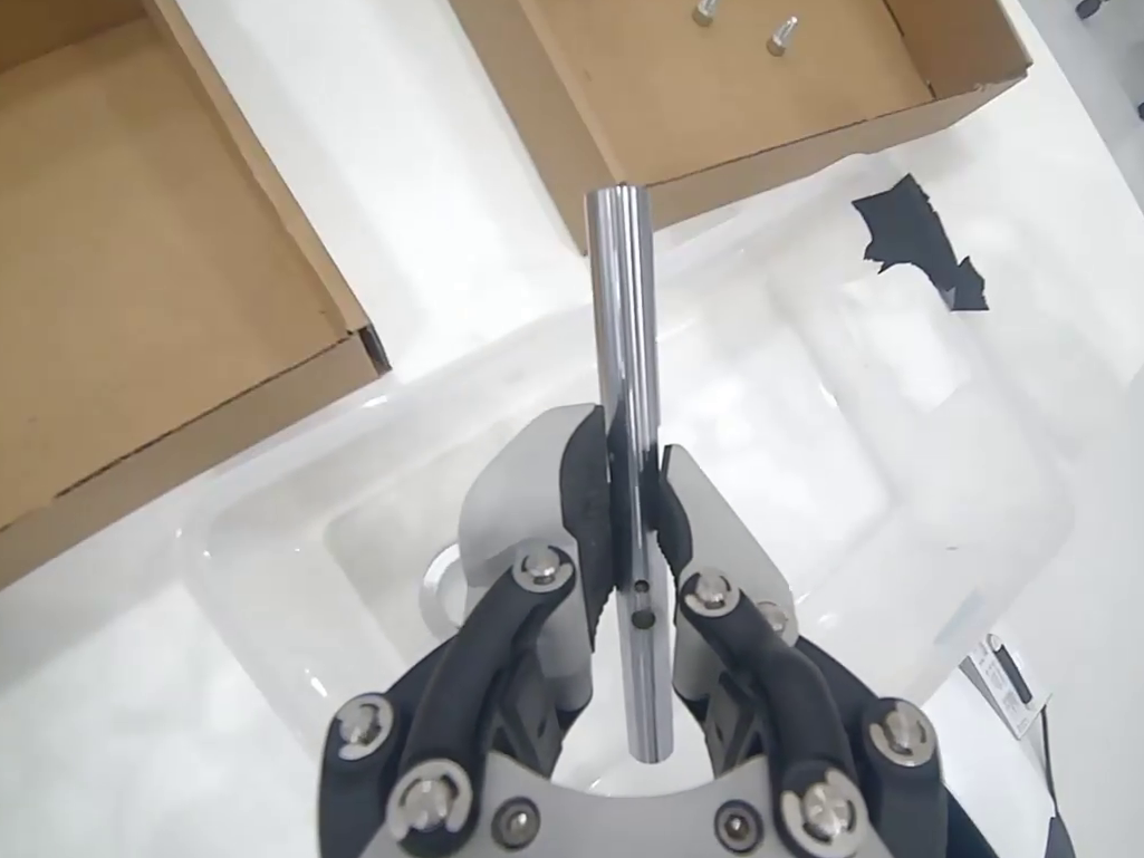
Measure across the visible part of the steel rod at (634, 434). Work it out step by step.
Physical size ~ 14.4 cm
Edge pixels: (616, 184), (658, 762)
Apparent size = sqrt((658 - 616)**2 + (762 - 184)**2) = 580 px
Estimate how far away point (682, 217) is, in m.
0.306
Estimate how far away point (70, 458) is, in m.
0.207
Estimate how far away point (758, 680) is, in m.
0.077
